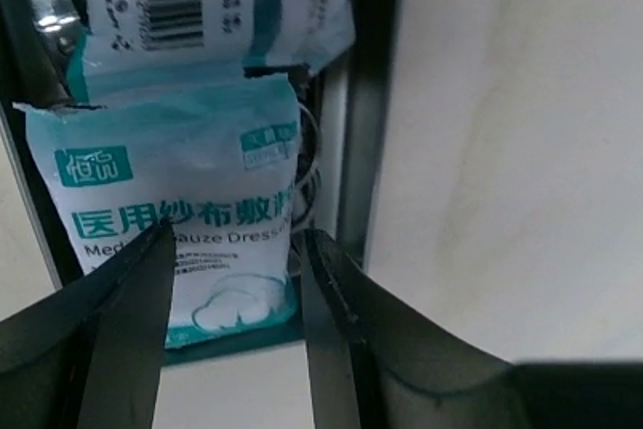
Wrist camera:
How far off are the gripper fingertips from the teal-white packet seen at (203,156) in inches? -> That's about 0.9 inches.
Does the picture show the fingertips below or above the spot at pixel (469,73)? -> In the picture, the fingertips are below the spot at pixel (469,73).
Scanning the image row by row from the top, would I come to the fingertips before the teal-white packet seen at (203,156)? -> No.
